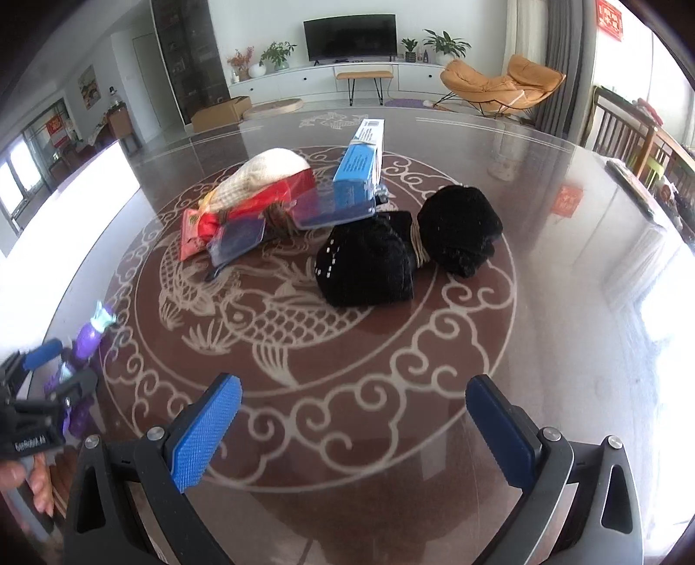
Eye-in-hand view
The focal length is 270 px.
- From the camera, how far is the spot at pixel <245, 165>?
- 18.3 cm.
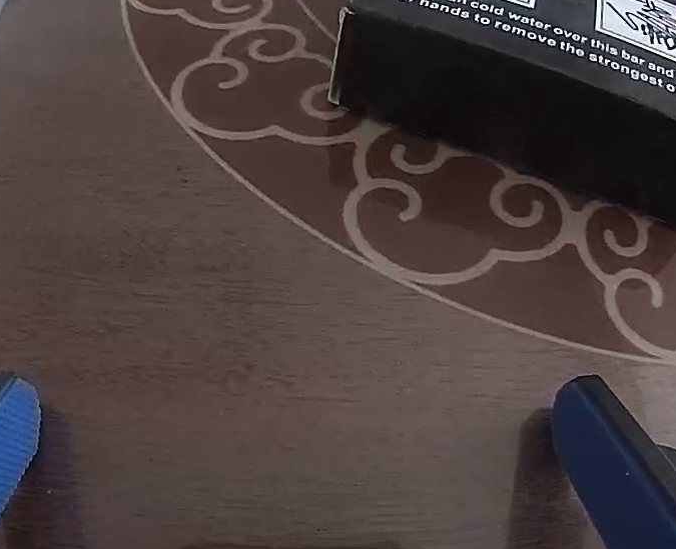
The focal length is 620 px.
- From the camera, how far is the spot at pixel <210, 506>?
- 10.2 cm.
